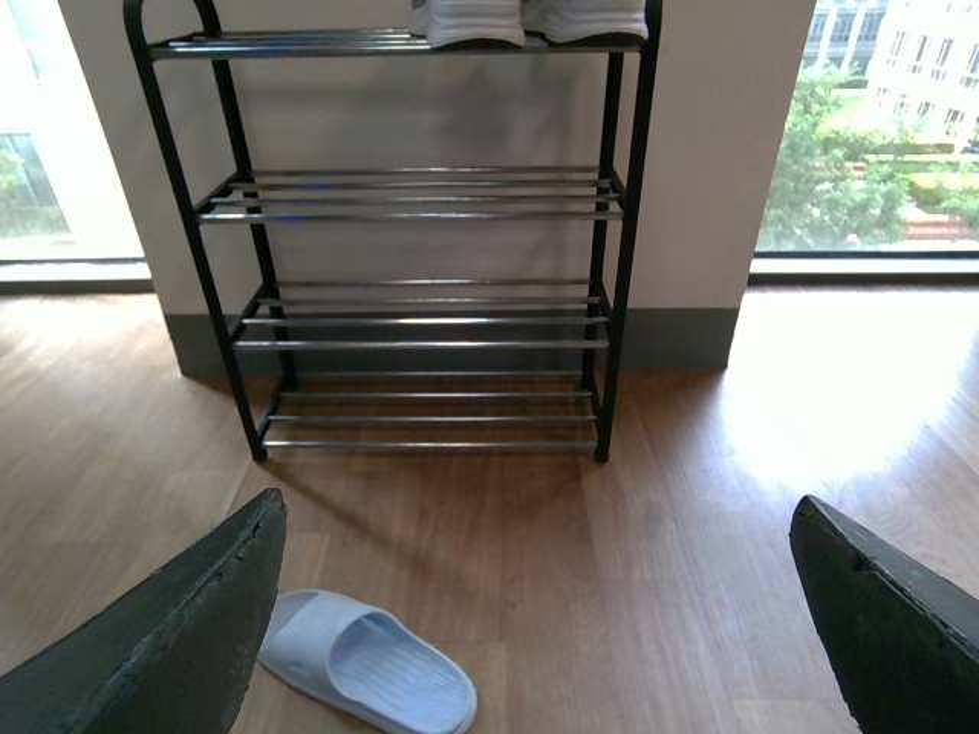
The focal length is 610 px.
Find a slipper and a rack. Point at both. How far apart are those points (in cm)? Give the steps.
Slipper: at (338, 649), depth ≈ 61.3 cm
Rack: at (566, 401), depth ≈ 99.6 cm
Difference across the image ≈ 36.3 cm
Depth difference = 99.6 - 61.3 = 38.3 cm
Distance = sqrt(difference across the image^2 + depth difference^2) = sqrt(36.3^2 + 38.3^2) = 52.8 cm
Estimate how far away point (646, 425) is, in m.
0.940
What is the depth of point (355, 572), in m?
0.713
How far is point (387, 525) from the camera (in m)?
0.774
